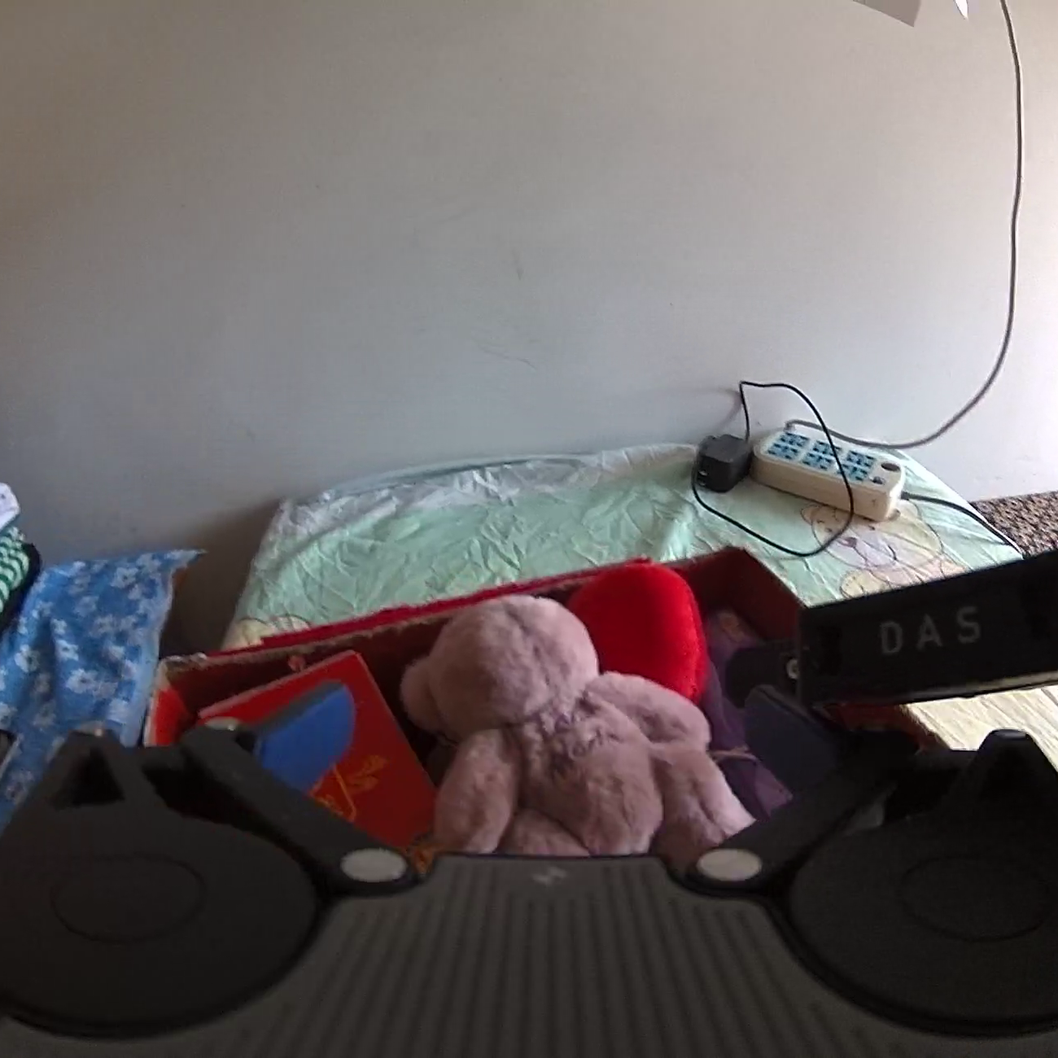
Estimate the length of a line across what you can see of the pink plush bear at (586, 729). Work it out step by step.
True size: about 10.7 cm
Edge pixels: (411, 718), (709, 737)
Apparent size = sqrt((709 - 411)^2 + (737 - 718)^2) = 299 px
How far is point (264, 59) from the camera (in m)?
0.373
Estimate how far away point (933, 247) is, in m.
0.594
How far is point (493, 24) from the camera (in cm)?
40.1
